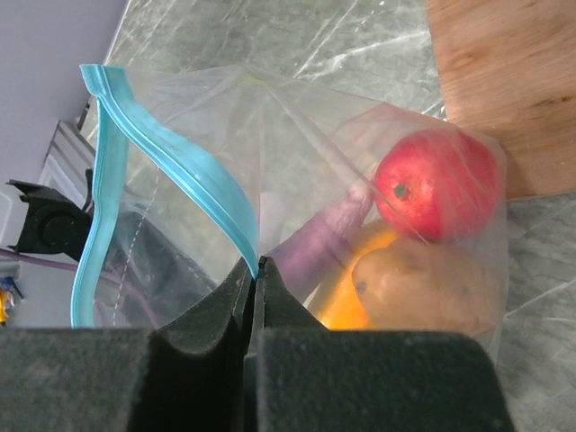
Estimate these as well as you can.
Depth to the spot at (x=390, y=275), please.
239 millimeters.
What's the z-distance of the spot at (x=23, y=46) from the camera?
564 millimeters.
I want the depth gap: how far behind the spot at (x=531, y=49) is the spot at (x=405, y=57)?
62 millimeters.
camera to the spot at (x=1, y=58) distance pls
554 millimeters.
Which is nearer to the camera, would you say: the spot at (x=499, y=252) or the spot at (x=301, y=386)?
The spot at (x=301, y=386).
